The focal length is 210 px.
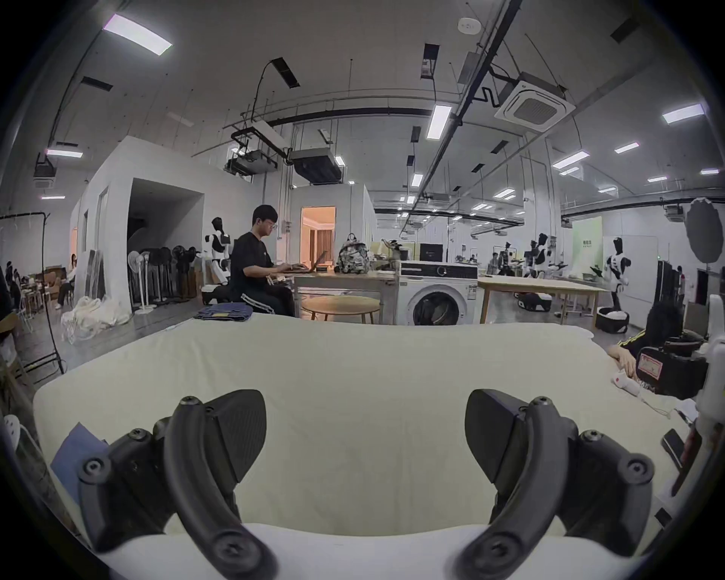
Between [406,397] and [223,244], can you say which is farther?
[223,244]

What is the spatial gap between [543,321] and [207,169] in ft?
25.450

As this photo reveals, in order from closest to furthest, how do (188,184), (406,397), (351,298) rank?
(406,397)
(351,298)
(188,184)

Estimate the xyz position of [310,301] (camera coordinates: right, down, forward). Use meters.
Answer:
(-0.487, 0.102, 1.966)

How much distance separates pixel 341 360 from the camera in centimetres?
65.0

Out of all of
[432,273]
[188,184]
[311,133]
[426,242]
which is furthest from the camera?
[426,242]

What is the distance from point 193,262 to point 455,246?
27.556 ft

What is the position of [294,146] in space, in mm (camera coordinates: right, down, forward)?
(-2057, -4359, 5357)

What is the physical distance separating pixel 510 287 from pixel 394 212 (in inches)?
290.42

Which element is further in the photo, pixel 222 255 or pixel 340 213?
pixel 340 213

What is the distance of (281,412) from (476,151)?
9.364m

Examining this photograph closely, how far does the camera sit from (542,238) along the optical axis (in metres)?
3.265

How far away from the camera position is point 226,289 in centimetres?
317.6

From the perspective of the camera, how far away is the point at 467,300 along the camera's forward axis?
1464mm

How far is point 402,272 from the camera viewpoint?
1.483m

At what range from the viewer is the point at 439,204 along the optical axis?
7980 mm

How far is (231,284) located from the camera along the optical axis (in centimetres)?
157.1

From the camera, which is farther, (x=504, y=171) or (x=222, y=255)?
(x=504, y=171)

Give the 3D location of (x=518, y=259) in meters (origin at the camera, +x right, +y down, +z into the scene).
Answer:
(4.833, -0.964, 5.537)

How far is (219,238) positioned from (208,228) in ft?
4.869

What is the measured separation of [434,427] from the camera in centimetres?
36.0

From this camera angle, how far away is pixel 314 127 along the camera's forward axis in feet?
18.009

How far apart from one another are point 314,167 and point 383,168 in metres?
3.846
